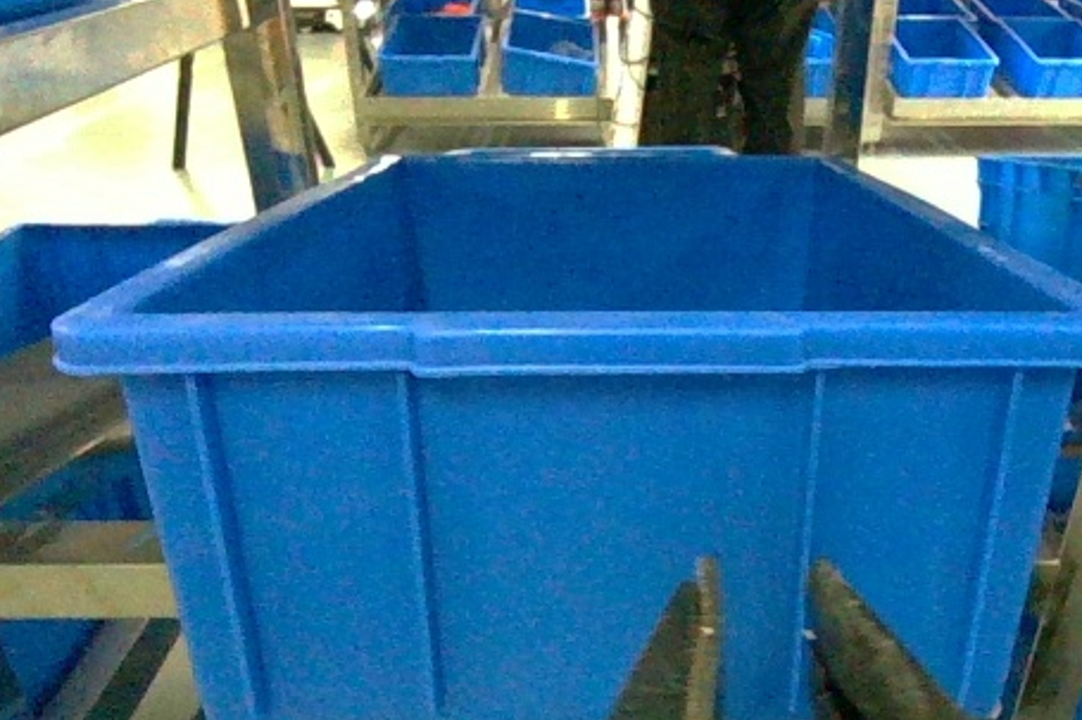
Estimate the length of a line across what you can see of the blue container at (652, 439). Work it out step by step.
Actual span ≈ 30.3 cm
Endpoints: (144, 450), (1059, 431)
Span in the image = sqrt((1059 - 144)^2 + (450 - 431)^2) = 915 px
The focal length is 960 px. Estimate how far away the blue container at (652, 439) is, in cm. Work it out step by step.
Depth = focal length * actual span / span in the image = 960 * 30.3 / 915 = 31.8 cm
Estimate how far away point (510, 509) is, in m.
0.32
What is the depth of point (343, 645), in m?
0.34
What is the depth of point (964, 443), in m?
0.32
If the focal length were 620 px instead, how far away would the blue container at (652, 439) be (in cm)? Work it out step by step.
Depth = focal length * actual span / span in the image = 620 * 30.3 / 915 = 20.5 cm
